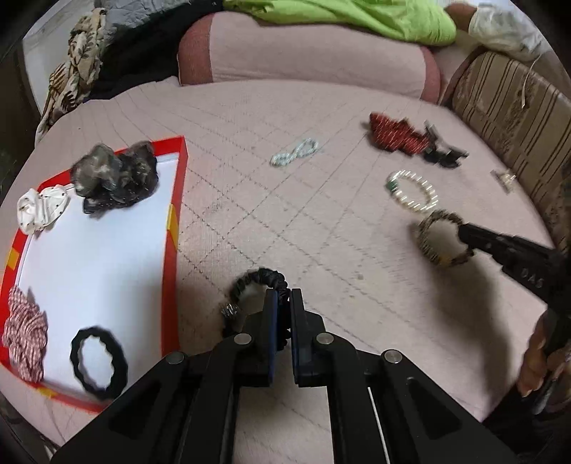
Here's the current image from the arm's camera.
[request] Can you tell how far pixel (322, 206) is from the camera?
(a) 20.6 centimetres
(b) 42.0 centimetres
[reply] a
[request] Between pixel (118, 307) and pixel (136, 233), what's closest to the camera?
(a) pixel (136, 233)
(b) pixel (118, 307)
[reply] b
[request] What is the depth value of pixel (212, 332)?
(a) 8.6 centimetres
(b) 13.4 centimetres
[reply] b
[request] Which lies at a shorter distance from the camera: pixel (272, 363) or pixel (195, 209)?
(a) pixel (272, 363)
(b) pixel (195, 209)
[reply] a
